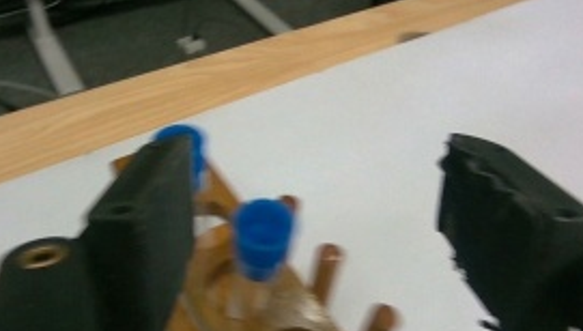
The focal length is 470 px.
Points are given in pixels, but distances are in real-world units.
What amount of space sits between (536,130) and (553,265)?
33.2 centimetres

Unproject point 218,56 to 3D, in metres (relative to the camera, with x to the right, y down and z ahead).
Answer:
(-0.070, -0.103, 0.441)

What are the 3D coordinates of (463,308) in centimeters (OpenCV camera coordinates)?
(9.0, 7.5, 24.9)

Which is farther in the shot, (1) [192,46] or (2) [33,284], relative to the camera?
(1) [192,46]

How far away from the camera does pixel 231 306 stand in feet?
0.461

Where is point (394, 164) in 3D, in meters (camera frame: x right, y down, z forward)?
(0.071, -0.001, 0.325)

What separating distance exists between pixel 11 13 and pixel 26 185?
1.687 metres

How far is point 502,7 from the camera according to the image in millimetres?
574

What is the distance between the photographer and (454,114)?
37.2 centimetres

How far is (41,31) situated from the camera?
145.3 centimetres

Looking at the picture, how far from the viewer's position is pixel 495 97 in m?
0.395

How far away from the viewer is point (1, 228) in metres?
0.256

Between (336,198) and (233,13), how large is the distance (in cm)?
160.0

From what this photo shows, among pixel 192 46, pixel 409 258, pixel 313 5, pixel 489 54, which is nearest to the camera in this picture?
pixel 409 258

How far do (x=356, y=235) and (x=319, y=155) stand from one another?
69mm

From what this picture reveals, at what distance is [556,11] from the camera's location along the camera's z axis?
0.531 meters

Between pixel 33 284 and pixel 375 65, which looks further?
pixel 375 65

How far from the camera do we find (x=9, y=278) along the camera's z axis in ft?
0.207

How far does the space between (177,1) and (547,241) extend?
1.917m

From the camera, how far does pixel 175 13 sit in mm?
1727

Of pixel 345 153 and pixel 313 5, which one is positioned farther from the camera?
pixel 313 5

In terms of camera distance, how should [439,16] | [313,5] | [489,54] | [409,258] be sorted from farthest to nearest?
[313,5]
[439,16]
[489,54]
[409,258]

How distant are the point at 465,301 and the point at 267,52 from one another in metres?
0.294
